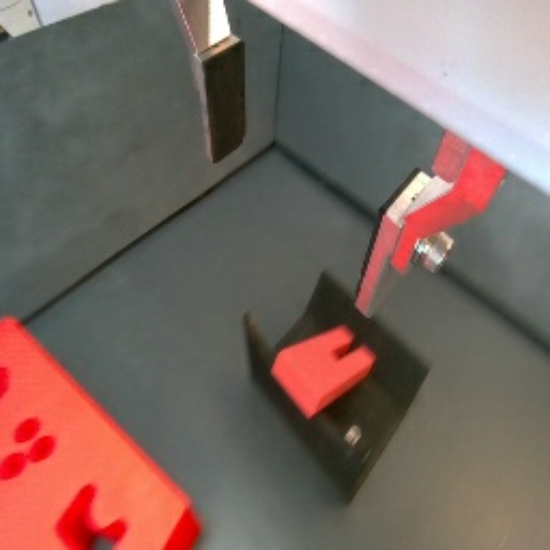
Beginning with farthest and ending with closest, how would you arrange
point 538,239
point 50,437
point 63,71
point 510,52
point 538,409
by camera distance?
point 63,71
point 538,239
point 538,409
point 50,437
point 510,52

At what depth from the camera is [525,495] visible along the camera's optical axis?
264 millimetres

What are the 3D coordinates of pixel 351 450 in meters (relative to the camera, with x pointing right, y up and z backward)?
(0.055, -0.086, -0.223)

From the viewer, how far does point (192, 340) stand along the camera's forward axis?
1.156ft

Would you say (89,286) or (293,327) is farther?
(89,286)

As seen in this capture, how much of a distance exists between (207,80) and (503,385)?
0.330 metres

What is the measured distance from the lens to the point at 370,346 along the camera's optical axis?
313 millimetres

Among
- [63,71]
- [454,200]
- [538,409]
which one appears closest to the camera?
[454,200]

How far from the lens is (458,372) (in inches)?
12.61

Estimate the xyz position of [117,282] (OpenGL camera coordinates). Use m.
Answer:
(-0.180, -0.005, -0.398)

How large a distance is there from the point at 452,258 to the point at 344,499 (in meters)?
0.233

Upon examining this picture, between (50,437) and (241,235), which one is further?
(241,235)

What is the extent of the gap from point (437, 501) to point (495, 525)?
0.041 meters

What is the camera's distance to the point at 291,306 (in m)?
0.369

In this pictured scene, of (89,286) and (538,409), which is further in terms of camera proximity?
(89,286)

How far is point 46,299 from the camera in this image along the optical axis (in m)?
0.376

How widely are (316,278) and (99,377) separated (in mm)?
242

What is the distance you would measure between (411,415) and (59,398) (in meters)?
0.300

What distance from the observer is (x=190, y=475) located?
0.283 m

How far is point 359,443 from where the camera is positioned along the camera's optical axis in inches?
11.13

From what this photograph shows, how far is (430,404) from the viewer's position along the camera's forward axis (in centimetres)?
30.5

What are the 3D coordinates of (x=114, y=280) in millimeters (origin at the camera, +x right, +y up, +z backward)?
(-183, -3, -399)

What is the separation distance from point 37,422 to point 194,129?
318 mm
